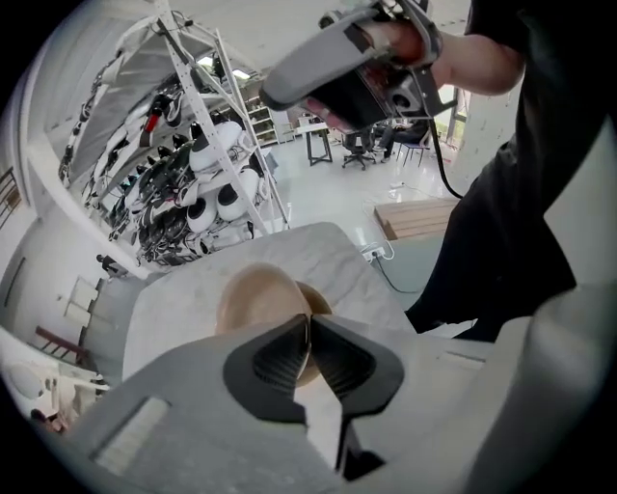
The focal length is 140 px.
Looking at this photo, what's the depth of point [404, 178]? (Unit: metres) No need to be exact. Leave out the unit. 2.17
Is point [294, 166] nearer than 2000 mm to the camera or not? Nope
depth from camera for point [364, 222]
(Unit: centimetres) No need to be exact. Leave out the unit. 170
